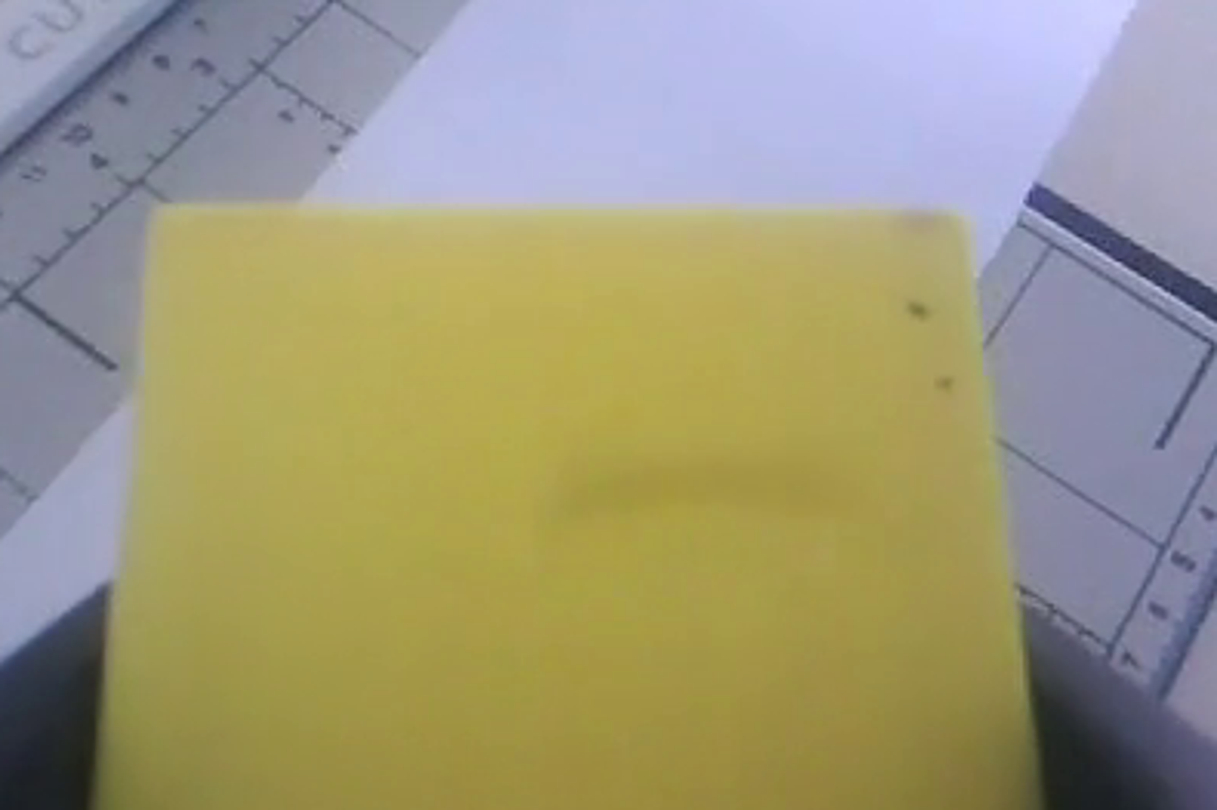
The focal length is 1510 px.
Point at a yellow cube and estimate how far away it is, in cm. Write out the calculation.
Location: (565, 657)
Opposite edges: (106, 676), (1024, 658)
Apparent size = √((1024 - 106)² + (676 - 658)²) = 918 px
True size ≈ 6.0 cm
Distance from the camera = focal length · true size / apparent size = 1510 · 6.0 / 918 = 9.9 cm
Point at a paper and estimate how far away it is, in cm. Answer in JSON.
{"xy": [744, 29], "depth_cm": 28.5}
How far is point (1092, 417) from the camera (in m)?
0.255
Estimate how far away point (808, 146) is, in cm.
27.3
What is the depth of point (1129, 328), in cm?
26.4
